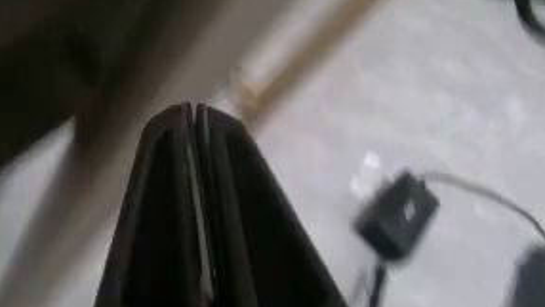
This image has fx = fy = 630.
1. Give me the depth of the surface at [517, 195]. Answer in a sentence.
Its depth is about 1.48 metres.
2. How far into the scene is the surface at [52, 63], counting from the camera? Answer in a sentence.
Its depth is about 0.70 metres.
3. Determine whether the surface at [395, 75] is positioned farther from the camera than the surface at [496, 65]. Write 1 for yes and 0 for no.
0
